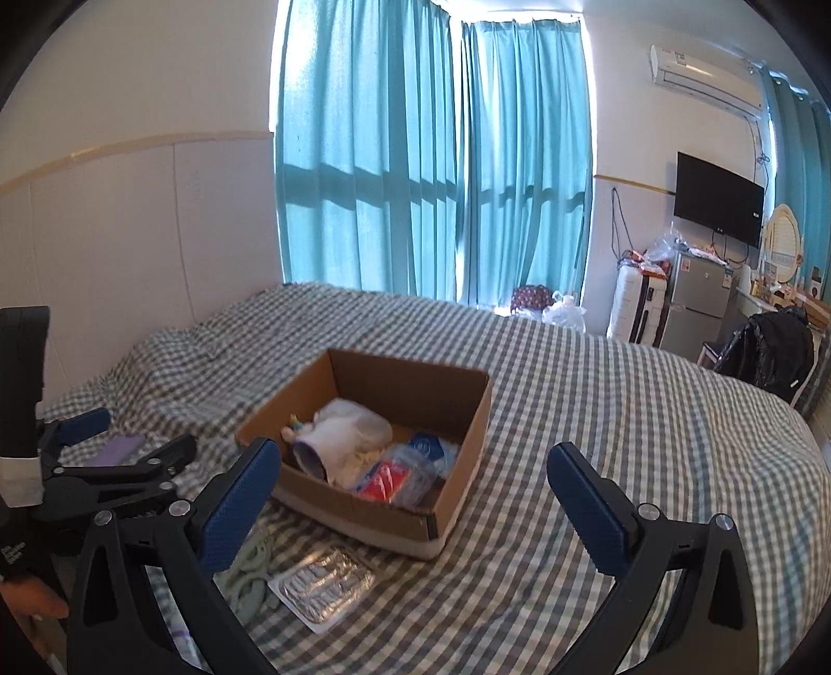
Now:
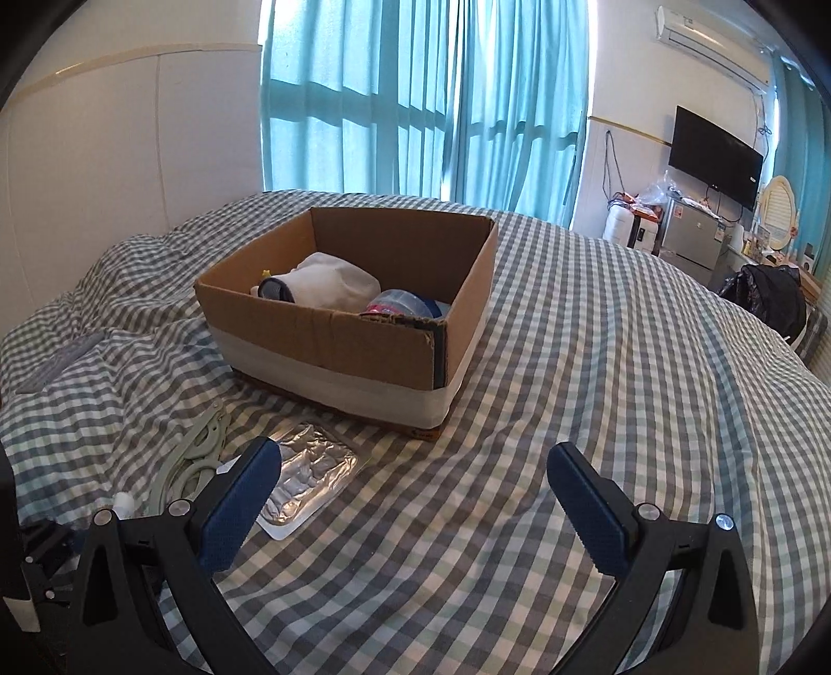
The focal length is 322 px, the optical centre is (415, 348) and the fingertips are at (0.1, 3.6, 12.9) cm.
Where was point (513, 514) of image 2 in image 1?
[488, 619]
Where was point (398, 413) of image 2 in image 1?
[404, 548]
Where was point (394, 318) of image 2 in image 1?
[397, 507]
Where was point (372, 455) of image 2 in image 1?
[386, 573]
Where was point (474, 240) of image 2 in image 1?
[473, 395]
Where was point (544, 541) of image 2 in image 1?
[505, 642]
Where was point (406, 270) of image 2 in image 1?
[416, 409]
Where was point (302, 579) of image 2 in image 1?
[335, 659]
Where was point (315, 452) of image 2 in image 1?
[342, 571]
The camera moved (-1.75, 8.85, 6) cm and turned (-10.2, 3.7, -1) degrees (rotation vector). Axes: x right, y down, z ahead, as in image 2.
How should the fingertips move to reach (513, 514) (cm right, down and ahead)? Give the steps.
Match in image 1: (488, 619)
Lens distortion: too large to triangulate
Depth ≈ 17.4 cm
Right of the camera ≈ 6.1 cm
Down from the camera ≈ 10.3 cm
Offset = (right, down, depth) - fingertips = (6.1, 10.3, 17.4) - (0.1, 3.6, 12.9) = (6.0, 6.7, 4.5) cm
Would the fingertips close on that exact spot? no
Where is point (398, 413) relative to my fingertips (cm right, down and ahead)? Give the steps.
Match in image 1: (404, 548)
Lens distortion: too large to triangulate
Depth ≈ 21.2 cm
Right of the camera = (x - centre x) × depth / focal length = (398 - 415) × 21.2 / 322 = -1.1 cm
Down from the camera = (y - centre y) × depth / focal length = (413 - 348) × 21.2 / 322 = 4.3 cm
Offset = (right, down, depth) - fingertips = (-1.1, 4.3, 21.2) - (0.1, 3.6, 12.9) = (-1.2, 0.7, 8.3) cm
Would the fingertips close on that exact spot? no
